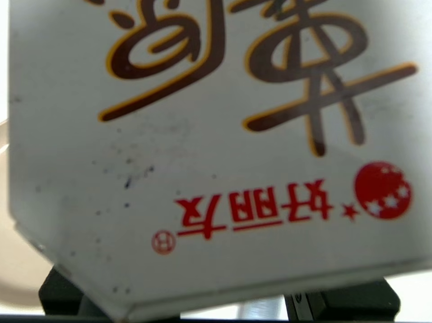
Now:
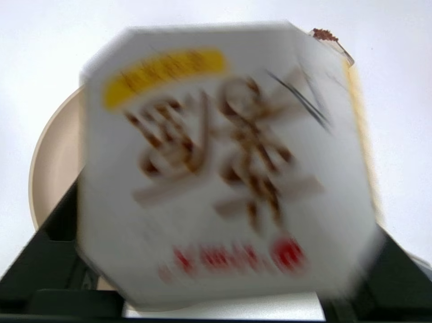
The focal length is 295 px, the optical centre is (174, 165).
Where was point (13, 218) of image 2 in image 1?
out of view
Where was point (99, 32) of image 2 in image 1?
out of view
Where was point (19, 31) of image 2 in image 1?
out of view
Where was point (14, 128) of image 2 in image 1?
out of view
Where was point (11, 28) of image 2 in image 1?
out of view
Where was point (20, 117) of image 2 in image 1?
out of view
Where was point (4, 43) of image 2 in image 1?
out of view
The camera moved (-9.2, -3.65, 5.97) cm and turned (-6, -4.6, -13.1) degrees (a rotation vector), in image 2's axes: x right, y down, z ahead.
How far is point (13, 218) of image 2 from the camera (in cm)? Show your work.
Match in image 1: out of view, so can't triangulate
Estimated depth ≈ 27.9 cm
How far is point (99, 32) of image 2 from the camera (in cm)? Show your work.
Match in image 1: out of view, so can't triangulate
Estimated depth ≈ 32.5 cm
